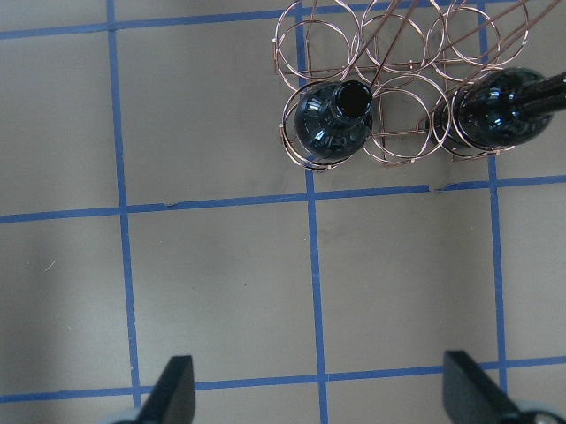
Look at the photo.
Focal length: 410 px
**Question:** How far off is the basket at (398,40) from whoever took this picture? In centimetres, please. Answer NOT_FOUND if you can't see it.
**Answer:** 52.9 centimetres

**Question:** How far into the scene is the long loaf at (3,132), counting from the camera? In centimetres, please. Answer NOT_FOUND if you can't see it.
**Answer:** NOT_FOUND

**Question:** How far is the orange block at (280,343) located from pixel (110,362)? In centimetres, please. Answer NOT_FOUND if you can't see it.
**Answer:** NOT_FOUND

